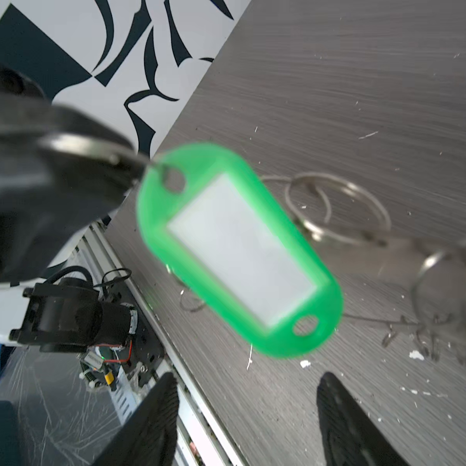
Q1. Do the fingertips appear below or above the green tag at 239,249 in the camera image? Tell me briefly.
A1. In the camera image, the fingertips are below the green tag at 239,249.

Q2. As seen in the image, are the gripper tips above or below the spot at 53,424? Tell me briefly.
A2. The gripper tips appear above the spot at 53,424 in the image.

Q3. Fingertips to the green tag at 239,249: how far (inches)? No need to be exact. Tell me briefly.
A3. 3 inches in a straight line.

